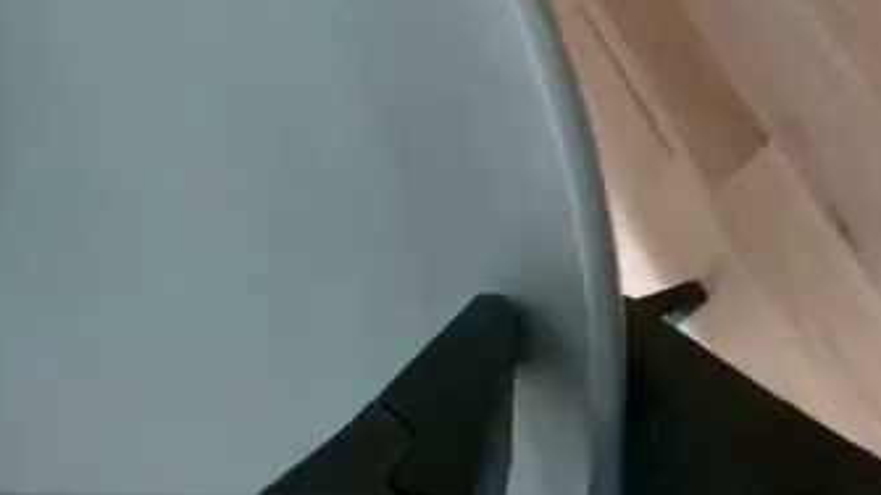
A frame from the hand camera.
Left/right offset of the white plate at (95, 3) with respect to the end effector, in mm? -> 73 millimeters to the left
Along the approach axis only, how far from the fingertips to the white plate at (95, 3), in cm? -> 4 centimeters
